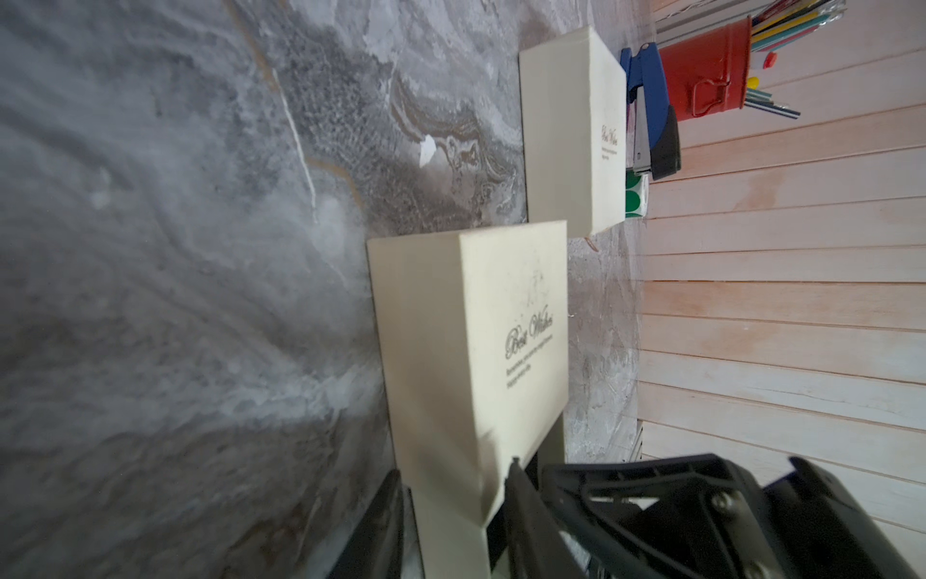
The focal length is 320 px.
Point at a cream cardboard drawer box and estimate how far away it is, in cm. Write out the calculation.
Location: (468, 290)
Edge pixels: (466, 230), (494, 514)
Size in pixels = √((494 - 466)² + (514 - 230)²) = 285 px
True size ≈ 7.7 cm
Depth = focal length × true size / size in pixels = 320 × 7.7 / 285 = 8.6 cm
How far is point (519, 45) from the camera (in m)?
0.17
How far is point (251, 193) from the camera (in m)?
0.07
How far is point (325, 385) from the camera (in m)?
0.09
